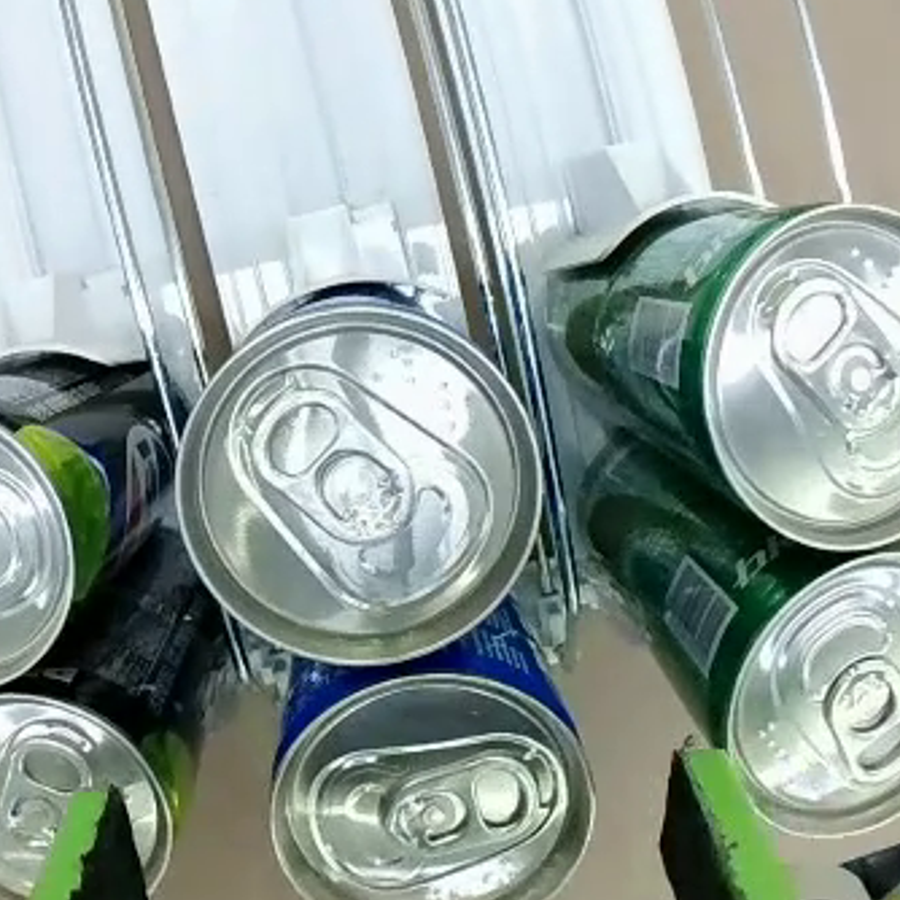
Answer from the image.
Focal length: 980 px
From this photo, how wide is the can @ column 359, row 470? 5.0 cm
